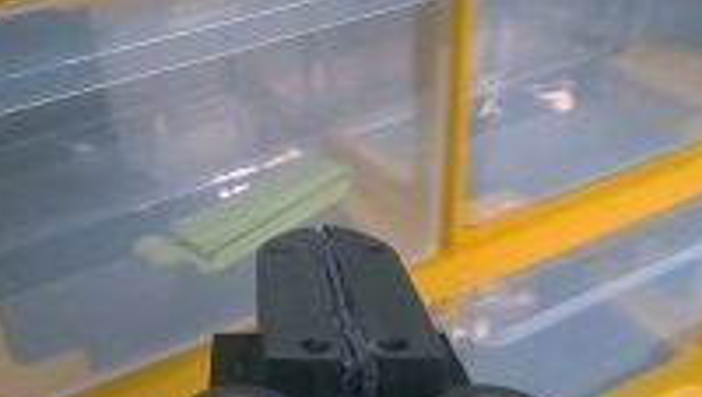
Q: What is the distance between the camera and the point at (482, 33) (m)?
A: 0.168 meters
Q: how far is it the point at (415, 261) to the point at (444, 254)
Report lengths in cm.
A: 0.7 centimeters
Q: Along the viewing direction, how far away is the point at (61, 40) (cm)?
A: 11.4 centimeters
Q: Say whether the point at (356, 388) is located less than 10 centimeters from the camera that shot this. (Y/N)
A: Y
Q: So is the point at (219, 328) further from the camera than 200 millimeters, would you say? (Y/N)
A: N
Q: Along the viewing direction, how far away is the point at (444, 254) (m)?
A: 0.191 meters
